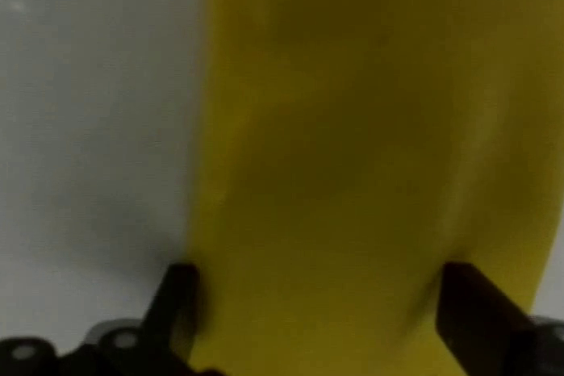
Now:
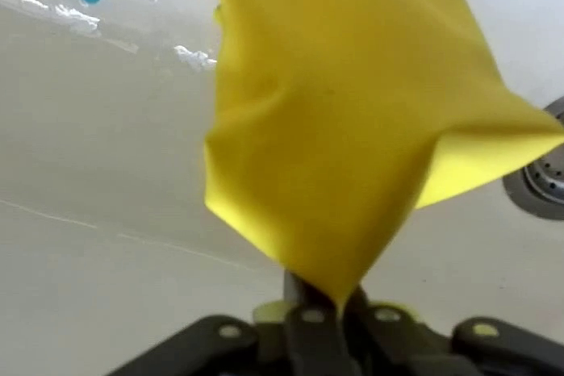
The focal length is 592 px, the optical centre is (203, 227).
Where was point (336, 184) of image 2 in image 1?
moved
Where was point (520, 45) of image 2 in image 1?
out of view
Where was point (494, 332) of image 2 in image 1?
on the gripper
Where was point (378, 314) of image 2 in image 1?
on the gripper
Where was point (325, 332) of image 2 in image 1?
on the gripper
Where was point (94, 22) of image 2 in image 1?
out of view
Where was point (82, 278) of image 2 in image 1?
out of view
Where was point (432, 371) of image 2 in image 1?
on the gripper
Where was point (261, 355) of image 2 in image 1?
on the gripper
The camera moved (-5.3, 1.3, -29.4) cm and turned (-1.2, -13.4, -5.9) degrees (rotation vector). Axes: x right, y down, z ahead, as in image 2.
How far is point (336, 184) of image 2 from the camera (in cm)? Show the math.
Match in image 1: it moved, so can't triangulate
Depth by eye ≈ 13.8 cm
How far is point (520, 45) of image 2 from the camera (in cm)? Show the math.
Match in image 1: out of view, so can't triangulate
Depth by eye ≈ 35.2 cm
